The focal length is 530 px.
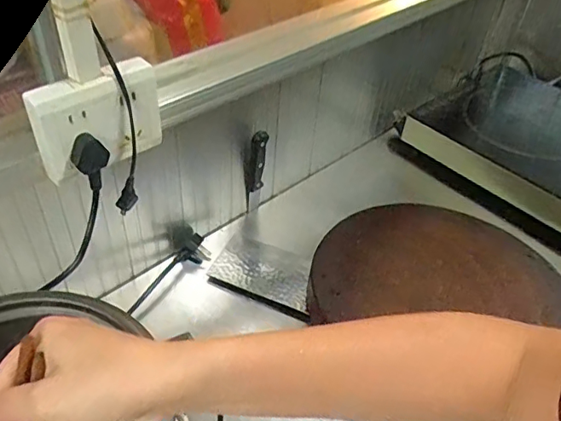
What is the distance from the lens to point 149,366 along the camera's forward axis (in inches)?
10.85

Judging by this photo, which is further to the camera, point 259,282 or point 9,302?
point 259,282

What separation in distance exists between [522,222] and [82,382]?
2.541 feet

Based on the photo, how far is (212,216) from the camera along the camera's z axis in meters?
0.79

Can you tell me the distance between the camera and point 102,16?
4.714 feet

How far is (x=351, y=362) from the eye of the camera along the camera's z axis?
12.27 inches

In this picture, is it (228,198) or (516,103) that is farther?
(516,103)

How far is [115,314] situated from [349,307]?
1.004ft

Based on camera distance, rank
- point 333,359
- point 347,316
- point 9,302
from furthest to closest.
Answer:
point 347,316 > point 9,302 > point 333,359

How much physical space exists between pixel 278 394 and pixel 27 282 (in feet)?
1.35

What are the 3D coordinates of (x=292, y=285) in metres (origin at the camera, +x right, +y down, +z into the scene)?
(0.017, 0.103, 0.726)

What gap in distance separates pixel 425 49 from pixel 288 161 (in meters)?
0.34

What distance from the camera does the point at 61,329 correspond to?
292 millimetres

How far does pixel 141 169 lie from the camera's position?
24.81 inches

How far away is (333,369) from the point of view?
306 mm

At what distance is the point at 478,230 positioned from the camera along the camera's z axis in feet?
2.48

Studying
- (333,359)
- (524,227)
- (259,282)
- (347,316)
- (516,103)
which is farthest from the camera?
(516,103)

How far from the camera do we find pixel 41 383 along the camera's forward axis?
0.923 feet

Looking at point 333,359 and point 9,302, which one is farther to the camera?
point 9,302

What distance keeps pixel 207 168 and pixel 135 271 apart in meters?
0.17

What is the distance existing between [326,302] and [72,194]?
323 mm

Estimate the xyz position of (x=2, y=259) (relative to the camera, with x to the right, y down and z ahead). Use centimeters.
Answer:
(-29.5, 5.2, 56.0)

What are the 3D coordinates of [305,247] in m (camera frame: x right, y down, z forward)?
(0.041, 0.060, 0.861)
